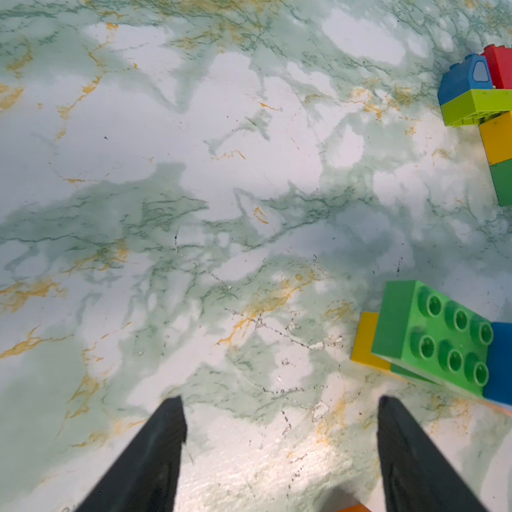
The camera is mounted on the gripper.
Q1. If the yellow square seen at 509,134 were perfectly sharp in this shot, would any blur on the green square seen at 432,337 come from it being behind the focus or in front of the focus?
A1. in front of the focus

Q2. If you read the photo like a line of English text, does the green square seen at 432,337 come before or after the middle?
A2. after

Q3. To have a horizontal scan of the image reach the yellow square seen at 509,134 before the green square seen at 432,337, should it begin at the right or left edge?
A3. right

Q4. Does the green square seen at 432,337 miss out on being the more distant of it and the yellow square seen at 509,134 from the lens?
A4. yes

